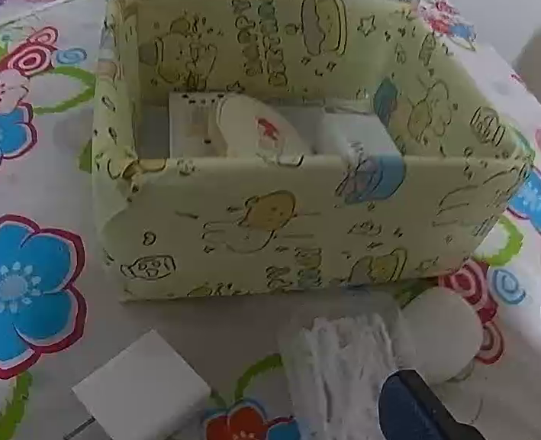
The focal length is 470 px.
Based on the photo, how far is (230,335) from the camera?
0.754ft

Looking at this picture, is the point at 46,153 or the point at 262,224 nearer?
the point at 262,224

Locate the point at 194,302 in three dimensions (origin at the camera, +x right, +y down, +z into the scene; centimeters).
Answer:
(-3.8, 4.3, 23.6)

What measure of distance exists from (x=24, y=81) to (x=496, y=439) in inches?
16.14

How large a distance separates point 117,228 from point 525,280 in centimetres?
26.9

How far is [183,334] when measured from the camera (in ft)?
0.739

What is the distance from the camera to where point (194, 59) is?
285 millimetres

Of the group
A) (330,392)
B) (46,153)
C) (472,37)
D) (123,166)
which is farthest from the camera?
(472,37)

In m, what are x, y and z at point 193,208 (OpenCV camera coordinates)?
(-0.028, -0.004, 0.168)

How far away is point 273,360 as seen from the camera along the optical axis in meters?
0.226

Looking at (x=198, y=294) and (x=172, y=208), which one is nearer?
(x=172, y=208)

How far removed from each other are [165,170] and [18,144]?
18.9cm

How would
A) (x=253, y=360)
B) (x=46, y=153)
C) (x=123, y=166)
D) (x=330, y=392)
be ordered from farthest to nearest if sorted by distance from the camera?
(x=46, y=153) → (x=253, y=360) → (x=330, y=392) → (x=123, y=166)

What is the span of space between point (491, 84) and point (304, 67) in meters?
0.260

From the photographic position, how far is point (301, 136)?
1.045ft

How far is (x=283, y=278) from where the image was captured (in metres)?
0.230

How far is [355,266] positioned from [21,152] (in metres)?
0.222

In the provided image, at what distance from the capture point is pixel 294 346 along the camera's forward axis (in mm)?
224

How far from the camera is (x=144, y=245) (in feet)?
0.606

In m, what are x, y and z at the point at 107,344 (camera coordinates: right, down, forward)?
(-0.078, 0.061, 0.214)

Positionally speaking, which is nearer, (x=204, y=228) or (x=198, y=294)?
(x=204, y=228)

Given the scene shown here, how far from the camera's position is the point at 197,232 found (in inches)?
7.20

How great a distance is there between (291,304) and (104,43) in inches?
6.39
